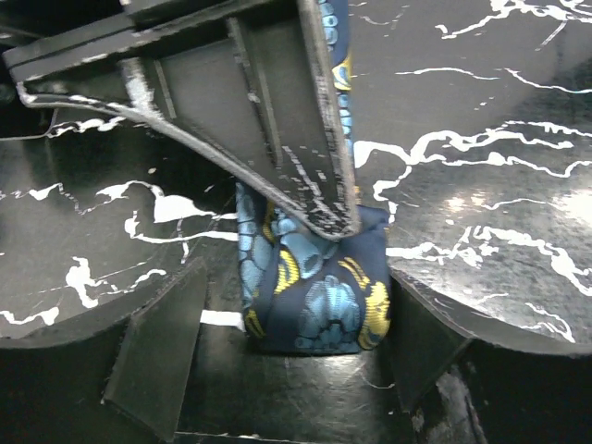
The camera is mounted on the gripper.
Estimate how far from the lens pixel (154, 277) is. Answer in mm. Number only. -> 153
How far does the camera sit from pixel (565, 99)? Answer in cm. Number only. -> 18.8
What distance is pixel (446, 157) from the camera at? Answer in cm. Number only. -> 17.5
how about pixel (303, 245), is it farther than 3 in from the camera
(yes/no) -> Yes.
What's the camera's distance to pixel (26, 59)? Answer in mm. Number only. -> 107
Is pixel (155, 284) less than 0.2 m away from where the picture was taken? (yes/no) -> Yes.
